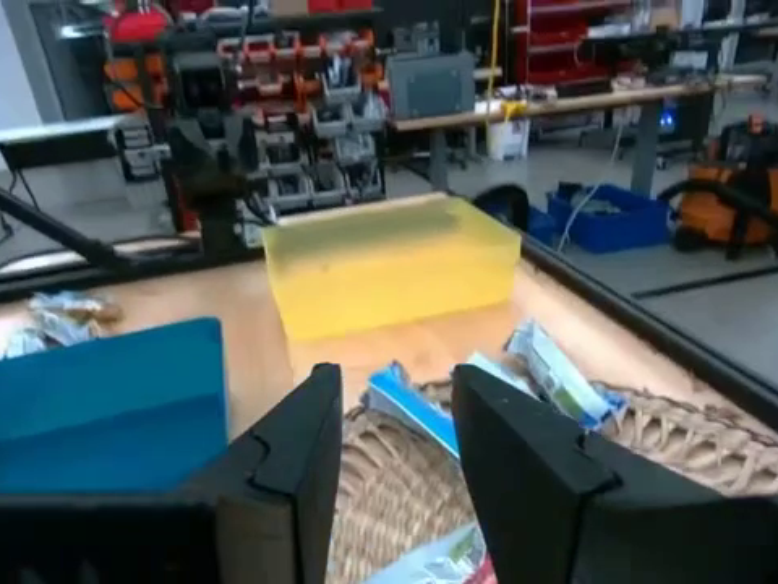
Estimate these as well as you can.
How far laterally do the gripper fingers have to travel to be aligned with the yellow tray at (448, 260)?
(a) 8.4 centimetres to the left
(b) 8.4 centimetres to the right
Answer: b
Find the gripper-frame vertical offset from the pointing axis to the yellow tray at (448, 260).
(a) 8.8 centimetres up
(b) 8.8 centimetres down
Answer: b
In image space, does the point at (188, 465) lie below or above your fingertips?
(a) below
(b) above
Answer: a
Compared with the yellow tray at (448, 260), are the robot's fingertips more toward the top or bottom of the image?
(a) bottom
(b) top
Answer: a
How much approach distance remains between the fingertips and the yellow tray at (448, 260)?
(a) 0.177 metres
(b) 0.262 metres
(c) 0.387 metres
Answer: c
